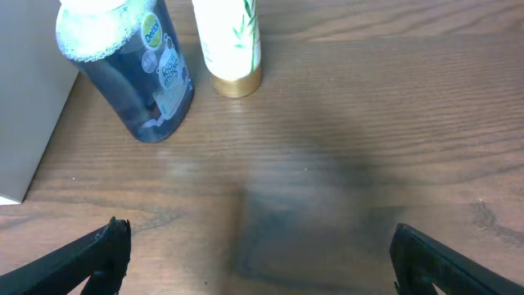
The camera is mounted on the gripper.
For the bottle at (117, 41), what's the left/right correction for the gripper?

82 millimetres left

Determine if the end effector, advanced 70 millimetres along its pointing direction, would still be short of the bottle at (117, 41). Yes or no?

yes

